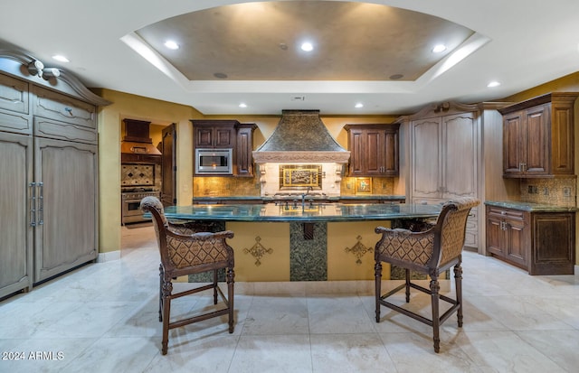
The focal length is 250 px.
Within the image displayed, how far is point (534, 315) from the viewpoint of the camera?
90.7 inches

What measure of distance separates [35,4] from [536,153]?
231 inches

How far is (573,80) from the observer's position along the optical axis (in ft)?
11.1

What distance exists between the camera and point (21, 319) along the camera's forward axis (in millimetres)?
2293

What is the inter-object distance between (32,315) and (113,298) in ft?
2.07

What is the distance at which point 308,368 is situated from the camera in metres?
1.68

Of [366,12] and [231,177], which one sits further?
[231,177]

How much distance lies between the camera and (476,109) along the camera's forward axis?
4.23 meters

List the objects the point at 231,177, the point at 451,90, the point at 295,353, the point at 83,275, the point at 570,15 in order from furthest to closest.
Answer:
the point at 231,177, the point at 451,90, the point at 83,275, the point at 570,15, the point at 295,353

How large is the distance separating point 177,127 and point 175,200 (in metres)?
1.45

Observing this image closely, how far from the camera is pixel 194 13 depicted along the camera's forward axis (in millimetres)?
2379

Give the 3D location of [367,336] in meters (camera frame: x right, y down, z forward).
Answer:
(0.63, 1.21, 2.00)

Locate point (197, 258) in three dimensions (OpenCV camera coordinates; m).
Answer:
(-0.73, 0.57, 1.96)

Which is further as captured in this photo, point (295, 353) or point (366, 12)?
point (366, 12)

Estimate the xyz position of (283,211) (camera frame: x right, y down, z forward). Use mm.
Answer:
(-60, 257, 2521)

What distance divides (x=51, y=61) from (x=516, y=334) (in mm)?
5597

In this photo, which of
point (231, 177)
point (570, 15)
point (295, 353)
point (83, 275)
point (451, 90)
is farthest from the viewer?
point (231, 177)

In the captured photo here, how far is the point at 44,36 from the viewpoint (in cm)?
249

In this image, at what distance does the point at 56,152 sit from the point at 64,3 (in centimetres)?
199

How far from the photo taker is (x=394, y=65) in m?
3.54

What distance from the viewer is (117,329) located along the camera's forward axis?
2129 mm

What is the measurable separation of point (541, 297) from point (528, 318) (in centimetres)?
67

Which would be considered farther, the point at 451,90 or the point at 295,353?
the point at 451,90
